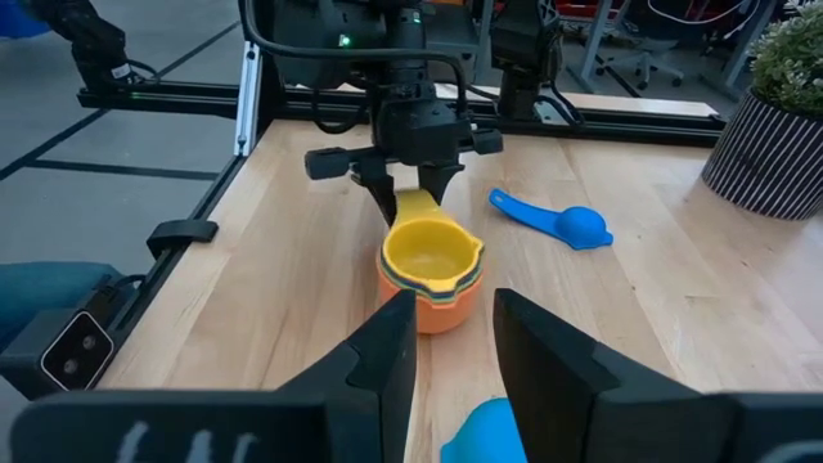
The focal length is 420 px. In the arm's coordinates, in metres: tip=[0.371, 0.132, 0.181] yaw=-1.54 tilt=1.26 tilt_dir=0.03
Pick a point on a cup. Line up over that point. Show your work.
Cup: pixel (430, 257)
Where the gripper would land: below the image
Offset right in the image ≈ 0.002 m
Offset up in the image ≈ 0.186 m
Image right, in the arm's axes = (cos(yaw), sin(yaw)) = (cos(-1.54), sin(-1.54)) = (0.031, -1.000)
Image up, in the arm's axes = (-sin(yaw), cos(yaw)) = (1.000, 0.031)
Move = offset right × image right + offset up × image up = 0.002 × (0.031, -1.000) + 0.186 × (1.000, 0.031) = (0.186, 0.004) m
Goal = tip + move = (0.371, 0.132) + (0.186, 0.004) = (0.557, 0.136) m
Distance to move = √(0.186² + 0.004²) = 0.186 m
Lined up before moving (within 0.02 m)? 0.186 ≥ 0.02, so no
